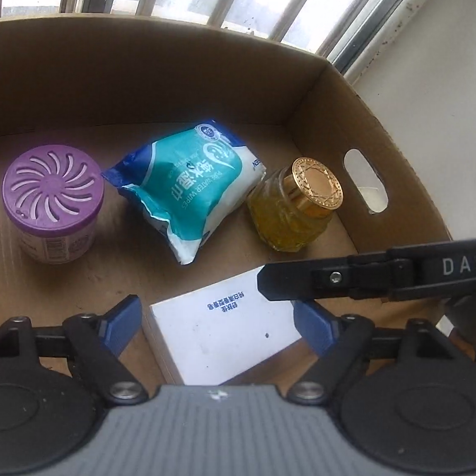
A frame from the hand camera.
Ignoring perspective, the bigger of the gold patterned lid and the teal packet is the teal packet.
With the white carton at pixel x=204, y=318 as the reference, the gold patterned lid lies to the right in the picture.
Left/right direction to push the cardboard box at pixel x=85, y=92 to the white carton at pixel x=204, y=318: right.
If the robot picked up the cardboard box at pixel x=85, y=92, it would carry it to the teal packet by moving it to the right in the frame.
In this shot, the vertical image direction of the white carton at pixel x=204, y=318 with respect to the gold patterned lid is down.
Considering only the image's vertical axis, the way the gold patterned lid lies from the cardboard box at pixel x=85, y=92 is down.
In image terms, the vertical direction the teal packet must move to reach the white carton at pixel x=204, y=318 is down.
